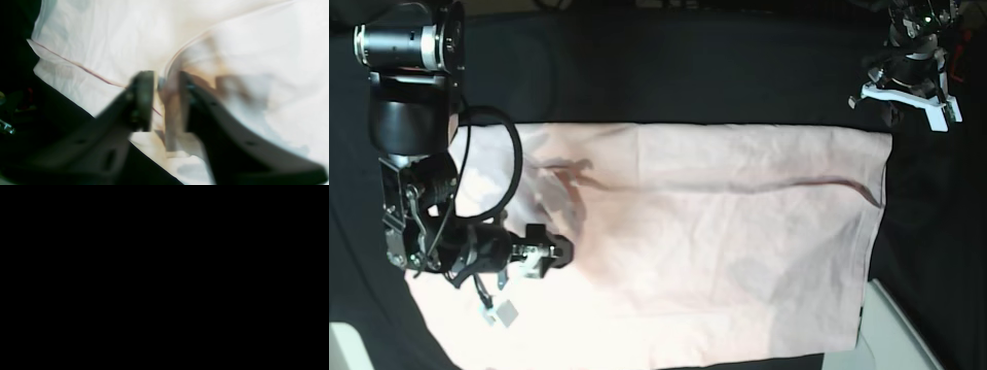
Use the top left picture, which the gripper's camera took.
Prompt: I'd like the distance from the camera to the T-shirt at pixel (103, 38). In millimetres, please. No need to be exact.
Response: Close to 253 mm.

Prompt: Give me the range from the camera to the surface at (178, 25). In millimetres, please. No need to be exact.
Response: Looks like 183 mm.

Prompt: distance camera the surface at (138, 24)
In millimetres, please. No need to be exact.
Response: 210 mm.

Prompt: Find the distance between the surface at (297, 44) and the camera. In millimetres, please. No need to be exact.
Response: About 130 mm.

